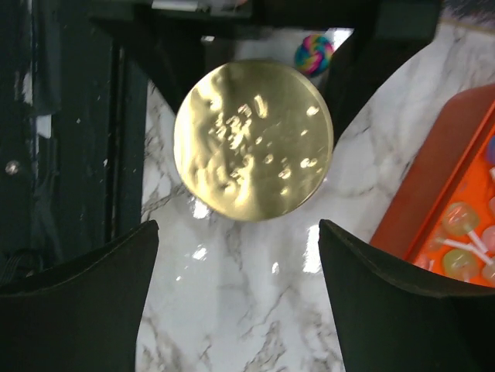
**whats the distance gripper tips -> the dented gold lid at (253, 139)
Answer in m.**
0.045

